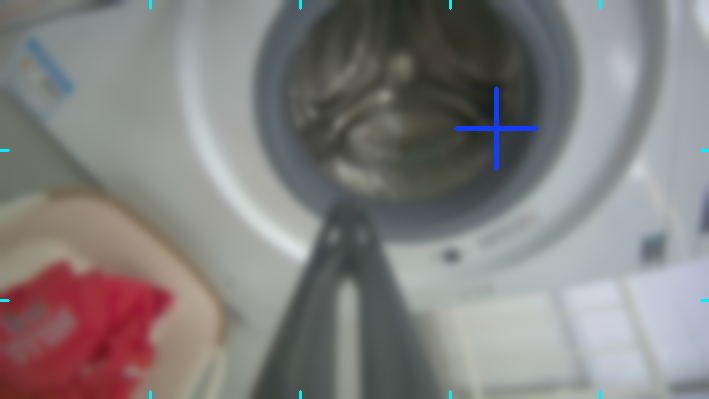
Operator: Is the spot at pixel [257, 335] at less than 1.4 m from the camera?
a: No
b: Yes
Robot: b: Yes
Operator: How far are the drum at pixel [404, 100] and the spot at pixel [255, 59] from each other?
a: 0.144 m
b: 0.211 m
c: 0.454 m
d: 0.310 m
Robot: c: 0.454 m
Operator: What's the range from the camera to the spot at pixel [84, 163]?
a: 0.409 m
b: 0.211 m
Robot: a: 0.409 m
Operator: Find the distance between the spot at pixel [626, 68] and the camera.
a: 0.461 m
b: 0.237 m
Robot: b: 0.237 m
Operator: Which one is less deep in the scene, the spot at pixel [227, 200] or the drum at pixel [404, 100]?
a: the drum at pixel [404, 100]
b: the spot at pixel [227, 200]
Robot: b: the spot at pixel [227, 200]
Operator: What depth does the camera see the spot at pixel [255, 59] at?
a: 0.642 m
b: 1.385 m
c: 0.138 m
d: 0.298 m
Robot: d: 0.298 m
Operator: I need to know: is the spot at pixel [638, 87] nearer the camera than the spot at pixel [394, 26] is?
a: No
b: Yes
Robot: b: Yes
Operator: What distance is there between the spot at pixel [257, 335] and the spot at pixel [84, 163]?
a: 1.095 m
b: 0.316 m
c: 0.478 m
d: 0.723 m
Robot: c: 0.478 m
